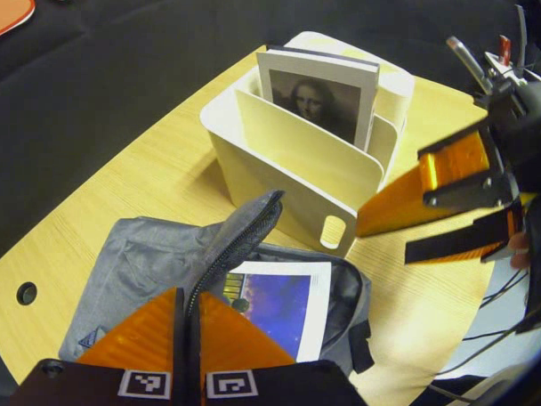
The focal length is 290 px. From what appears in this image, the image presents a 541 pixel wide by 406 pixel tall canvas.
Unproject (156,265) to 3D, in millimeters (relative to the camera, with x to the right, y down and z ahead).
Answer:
(-159, 106, 376)

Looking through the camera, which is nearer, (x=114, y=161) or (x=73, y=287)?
(x=73, y=287)

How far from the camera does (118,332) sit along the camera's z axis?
85 millimetres

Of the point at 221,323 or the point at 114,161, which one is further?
the point at 114,161

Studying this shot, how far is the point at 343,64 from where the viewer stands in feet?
1.02

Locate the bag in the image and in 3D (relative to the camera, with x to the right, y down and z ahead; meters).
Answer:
(145, 268), at (-0.175, 0.112, 0.374)

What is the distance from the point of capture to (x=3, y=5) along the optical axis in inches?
6.14

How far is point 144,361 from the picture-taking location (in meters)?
0.07

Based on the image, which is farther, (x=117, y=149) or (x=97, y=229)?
(x=117, y=149)

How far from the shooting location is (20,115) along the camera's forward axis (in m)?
0.29

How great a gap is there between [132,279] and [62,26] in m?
0.46

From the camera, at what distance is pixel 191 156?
0.56 meters

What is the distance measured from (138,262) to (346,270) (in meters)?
0.30

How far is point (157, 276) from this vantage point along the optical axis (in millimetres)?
368

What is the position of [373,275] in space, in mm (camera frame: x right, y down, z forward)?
(165, 124, 407)

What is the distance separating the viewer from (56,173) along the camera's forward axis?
17.00 inches

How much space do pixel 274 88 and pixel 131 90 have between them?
0.30 meters

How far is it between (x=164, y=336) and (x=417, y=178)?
0.20 meters
